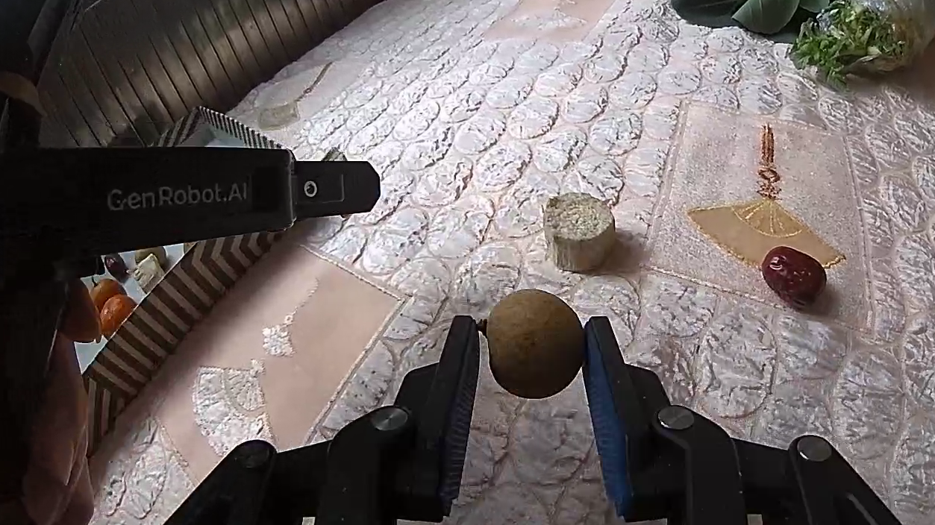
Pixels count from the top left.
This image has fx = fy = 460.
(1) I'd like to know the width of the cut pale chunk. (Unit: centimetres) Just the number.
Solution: 2.9
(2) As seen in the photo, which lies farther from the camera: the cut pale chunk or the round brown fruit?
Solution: cut pale chunk
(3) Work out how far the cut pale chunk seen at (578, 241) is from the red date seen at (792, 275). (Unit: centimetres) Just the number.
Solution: 8.7
